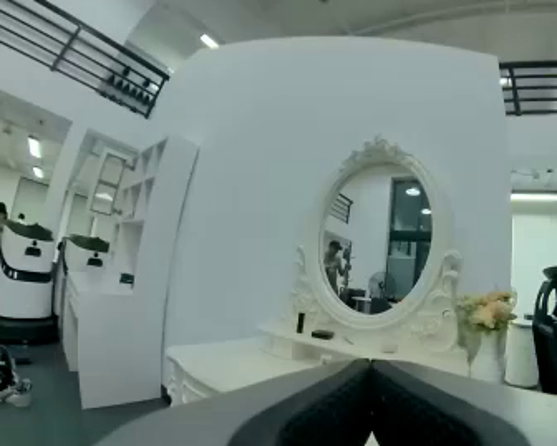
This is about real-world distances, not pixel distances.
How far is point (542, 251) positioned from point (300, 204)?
3421mm

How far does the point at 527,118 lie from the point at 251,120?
3.089 metres

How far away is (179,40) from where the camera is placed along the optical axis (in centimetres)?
431.8

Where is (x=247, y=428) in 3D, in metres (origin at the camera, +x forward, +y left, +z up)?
(0.060, 0.012, -0.056)

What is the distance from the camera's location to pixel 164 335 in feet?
5.791

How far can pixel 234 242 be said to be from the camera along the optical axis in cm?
139.9

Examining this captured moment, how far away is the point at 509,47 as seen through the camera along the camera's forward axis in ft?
8.508

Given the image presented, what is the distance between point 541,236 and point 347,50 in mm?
3385

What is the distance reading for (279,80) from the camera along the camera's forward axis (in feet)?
5.139

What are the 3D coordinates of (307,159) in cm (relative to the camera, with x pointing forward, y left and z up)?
(117.9, -12.8, 29.9)

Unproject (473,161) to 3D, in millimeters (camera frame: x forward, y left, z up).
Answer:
(646, -623, 220)

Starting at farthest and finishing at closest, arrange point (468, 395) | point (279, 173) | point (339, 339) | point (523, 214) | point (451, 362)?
point (523, 214) > point (279, 173) > point (339, 339) > point (451, 362) > point (468, 395)

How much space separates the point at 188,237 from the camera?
5.829 ft

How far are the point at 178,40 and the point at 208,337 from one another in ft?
17.010

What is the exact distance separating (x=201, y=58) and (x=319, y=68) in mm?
2245

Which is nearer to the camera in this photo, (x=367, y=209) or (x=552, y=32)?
(x=367, y=209)

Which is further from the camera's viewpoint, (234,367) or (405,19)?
(405,19)

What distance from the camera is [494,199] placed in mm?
571

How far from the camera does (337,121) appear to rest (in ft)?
3.649

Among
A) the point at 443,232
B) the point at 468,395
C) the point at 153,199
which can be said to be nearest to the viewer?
the point at 468,395

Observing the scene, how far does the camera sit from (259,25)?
428.2 centimetres

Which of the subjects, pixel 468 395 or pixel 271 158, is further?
pixel 271 158

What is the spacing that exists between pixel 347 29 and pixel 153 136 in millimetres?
4070
